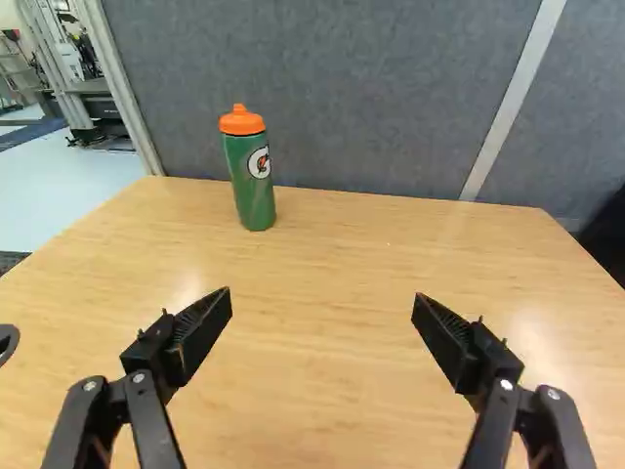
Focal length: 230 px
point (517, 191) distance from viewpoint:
592 millimetres.
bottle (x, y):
(252, 181)
